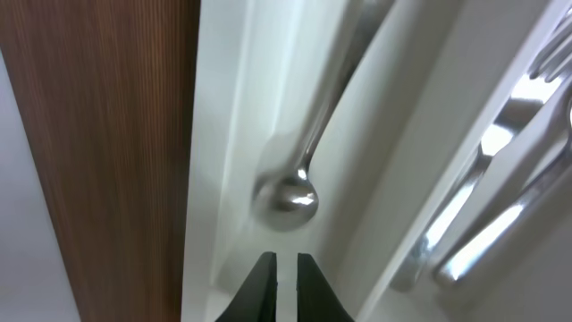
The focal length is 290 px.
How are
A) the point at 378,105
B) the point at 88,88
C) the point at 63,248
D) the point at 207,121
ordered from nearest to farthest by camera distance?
the point at 207,121 → the point at 378,105 → the point at 88,88 → the point at 63,248

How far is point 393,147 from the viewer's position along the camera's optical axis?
0.168 meters

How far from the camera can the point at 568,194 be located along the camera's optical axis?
15.7 cm

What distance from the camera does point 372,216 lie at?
0.186 meters

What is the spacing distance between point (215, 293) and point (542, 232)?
21.2cm

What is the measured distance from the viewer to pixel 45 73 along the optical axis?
21.5 centimetres

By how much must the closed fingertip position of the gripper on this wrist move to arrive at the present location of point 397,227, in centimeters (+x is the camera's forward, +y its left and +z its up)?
(5.8, -6.0, -0.1)

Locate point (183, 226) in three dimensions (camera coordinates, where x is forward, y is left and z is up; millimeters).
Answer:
(248, 85, -57)

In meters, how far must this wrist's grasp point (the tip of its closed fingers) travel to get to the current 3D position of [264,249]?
0.134

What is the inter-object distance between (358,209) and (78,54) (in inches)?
8.70

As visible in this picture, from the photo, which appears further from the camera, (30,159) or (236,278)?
(30,159)

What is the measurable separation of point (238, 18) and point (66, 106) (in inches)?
7.37

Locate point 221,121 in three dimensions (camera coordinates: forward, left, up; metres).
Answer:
(0.139, 0.030, 0.018)

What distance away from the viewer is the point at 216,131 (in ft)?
0.465

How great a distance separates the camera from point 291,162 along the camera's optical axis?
191mm

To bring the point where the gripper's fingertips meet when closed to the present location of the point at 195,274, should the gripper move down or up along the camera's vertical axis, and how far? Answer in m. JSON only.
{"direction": "down", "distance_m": 0.044}

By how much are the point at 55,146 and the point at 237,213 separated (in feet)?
0.584

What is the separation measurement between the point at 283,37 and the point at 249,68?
3.6 cm

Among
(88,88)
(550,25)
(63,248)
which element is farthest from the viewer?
(63,248)

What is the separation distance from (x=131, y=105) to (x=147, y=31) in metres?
0.053

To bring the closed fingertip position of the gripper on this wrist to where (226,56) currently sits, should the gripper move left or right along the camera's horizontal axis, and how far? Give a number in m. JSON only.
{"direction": "left", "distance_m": 0.024}

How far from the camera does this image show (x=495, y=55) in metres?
0.108

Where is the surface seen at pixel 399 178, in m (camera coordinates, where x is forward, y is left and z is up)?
(0.161, -0.065, -0.010)

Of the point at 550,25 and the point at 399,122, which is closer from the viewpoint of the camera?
the point at 550,25

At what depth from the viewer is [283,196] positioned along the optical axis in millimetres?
201

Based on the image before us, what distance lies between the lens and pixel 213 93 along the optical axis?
5.19 inches
